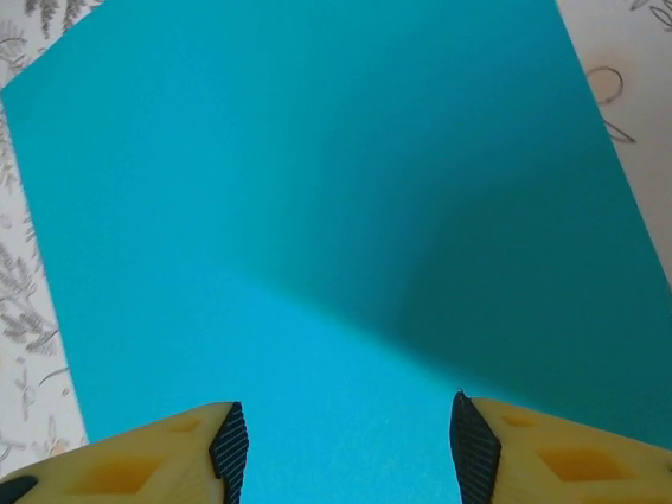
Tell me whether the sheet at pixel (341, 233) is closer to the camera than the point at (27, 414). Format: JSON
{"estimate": true}
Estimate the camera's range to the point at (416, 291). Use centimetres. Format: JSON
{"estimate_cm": 11.9}
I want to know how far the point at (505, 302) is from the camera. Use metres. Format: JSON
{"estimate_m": 0.109}
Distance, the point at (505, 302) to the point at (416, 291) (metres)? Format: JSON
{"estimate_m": 0.022}
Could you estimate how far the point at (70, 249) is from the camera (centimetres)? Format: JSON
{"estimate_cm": 17.8}
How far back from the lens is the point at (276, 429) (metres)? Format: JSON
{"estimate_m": 0.140}
